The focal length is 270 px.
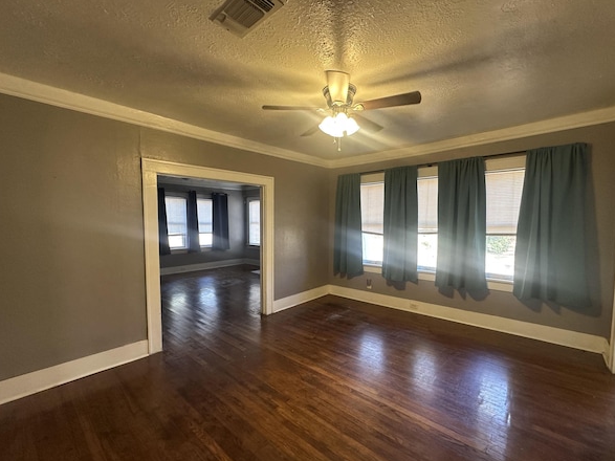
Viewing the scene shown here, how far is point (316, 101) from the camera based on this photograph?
252cm

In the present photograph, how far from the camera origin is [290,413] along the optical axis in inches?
78.7

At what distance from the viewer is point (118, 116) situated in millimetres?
2714

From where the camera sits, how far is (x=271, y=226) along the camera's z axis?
4.12 m

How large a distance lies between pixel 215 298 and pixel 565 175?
17.5 ft

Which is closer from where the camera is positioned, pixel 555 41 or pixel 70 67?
pixel 555 41

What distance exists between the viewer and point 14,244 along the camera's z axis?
223cm

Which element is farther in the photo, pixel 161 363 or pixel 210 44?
pixel 161 363

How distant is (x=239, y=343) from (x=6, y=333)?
1.91 metres

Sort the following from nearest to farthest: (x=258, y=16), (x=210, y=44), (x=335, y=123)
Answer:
(x=258, y=16) < (x=210, y=44) < (x=335, y=123)

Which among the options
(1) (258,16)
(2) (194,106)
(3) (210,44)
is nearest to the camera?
(1) (258,16)

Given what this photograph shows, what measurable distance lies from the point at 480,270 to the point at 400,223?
4.07 feet

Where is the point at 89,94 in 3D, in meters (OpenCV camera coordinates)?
(-1.90, -1.18, 2.48)

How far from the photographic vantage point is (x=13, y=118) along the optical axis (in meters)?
2.23

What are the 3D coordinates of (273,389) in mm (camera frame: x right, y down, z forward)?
(-284, 1362, 2294)

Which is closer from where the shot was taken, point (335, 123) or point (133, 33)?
point (133, 33)

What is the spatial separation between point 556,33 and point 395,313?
349 centimetres

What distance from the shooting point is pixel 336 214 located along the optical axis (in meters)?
4.98

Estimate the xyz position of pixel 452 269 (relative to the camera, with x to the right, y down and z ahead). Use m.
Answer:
(1.99, 0.55, 3.65)

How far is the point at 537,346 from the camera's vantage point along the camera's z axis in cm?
294

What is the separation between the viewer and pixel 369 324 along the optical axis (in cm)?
369

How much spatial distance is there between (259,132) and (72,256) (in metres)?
2.27

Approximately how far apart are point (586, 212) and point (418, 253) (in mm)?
1879
